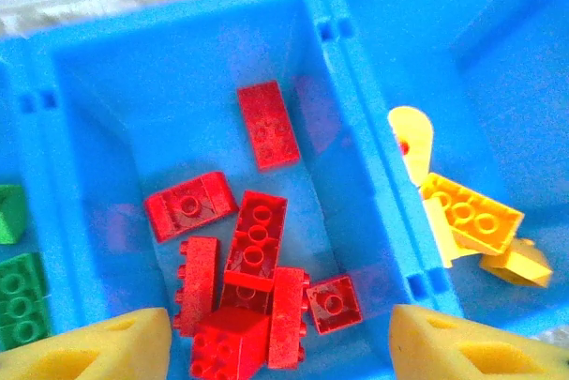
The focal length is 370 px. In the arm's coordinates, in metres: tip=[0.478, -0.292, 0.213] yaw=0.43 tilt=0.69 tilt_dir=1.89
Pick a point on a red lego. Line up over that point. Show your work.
Red lego: pixel (262, 101)
Spot straight below the gripper: (259, 297)
Error right in the image ≈ 0.002 m
Error up in the image ≈ 0.140 m
Image right, in the arm's axes = (cos(yaw), sin(yaw)) = (cos(0.43), sin(0.43)) = (0.909, 0.417)
Image up, in the arm's axes = (-sin(yaw), cos(yaw)) = (-0.417, 0.909)
Move = error right * image right + error up * image up = 0.002 * (0.909, 0.417) + 0.140 * (-0.417, 0.909) = (-0.057, 0.128) m
New position = tip + move = (0.478, -0.292) + (-0.057, 0.128) = (0.421, -0.164) m
Length of the move = sqrt((-0.057)^2 + 0.128^2) = 0.140 m
Already lined up (within 0.02 m)? 0.140 >= 0.02, so no
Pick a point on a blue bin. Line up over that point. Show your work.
Blue bin: pixel (105, 113)
Spot straight below the gripper: (259, 297)
Error right in the image ≈ -0.101 m
Error up in the image ≈ 0.116 m
Image right, in the arm's axes = (cos(yaw), sin(yaw)) = (cos(0.43), sin(0.43)) = (0.909, 0.417)
Image up, in the arm's axes = (-sin(yaw), cos(yaw)) = (-0.417, 0.909)
Move = error right * image right + error up * image up = -0.101 * (0.909, 0.417) + 0.116 * (-0.417, 0.909) = (-0.140, 0.063) m
New position = tip + move = (0.478, -0.292) + (-0.140, 0.063) = (0.338, -0.229) m
Length of the move = sqrt((-0.140)^2 + 0.063^2) = 0.154 m
Already lined up (within 0.02 m)? 0.154 >= 0.02, so no
